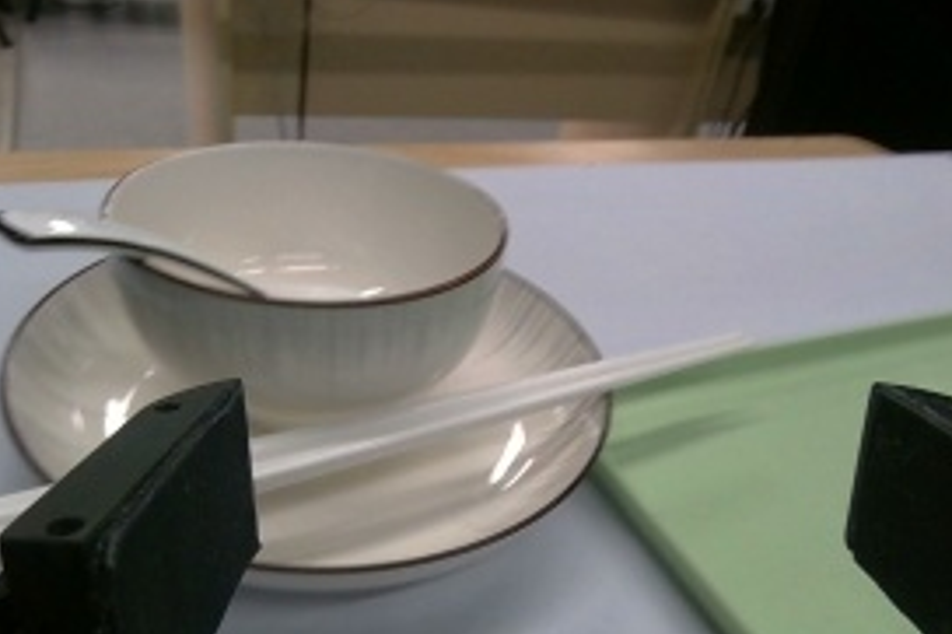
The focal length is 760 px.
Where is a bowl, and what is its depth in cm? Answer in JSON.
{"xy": [365, 236], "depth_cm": 26.9}
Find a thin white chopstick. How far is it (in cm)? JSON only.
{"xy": [299, 453], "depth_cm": 20.2}
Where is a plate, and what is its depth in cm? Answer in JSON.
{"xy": [390, 523], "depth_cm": 22.4}
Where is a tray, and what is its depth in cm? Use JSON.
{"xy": [729, 453], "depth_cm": 28.0}
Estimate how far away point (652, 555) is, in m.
0.239
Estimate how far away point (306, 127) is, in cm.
148.5
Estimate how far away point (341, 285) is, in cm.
27.1
